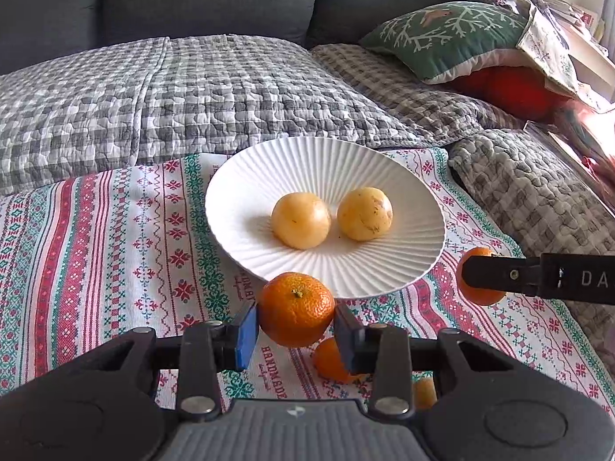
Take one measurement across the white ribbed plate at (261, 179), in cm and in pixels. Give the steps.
Real size: about 20.6 cm
Opposite edges: (208, 186), (444, 245)
Size in the image = sqrt((444 - 208)^2 + (245 - 186)^2) = 243 px
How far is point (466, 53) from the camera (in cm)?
44.3
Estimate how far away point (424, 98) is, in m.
0.47
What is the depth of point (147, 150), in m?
0.34
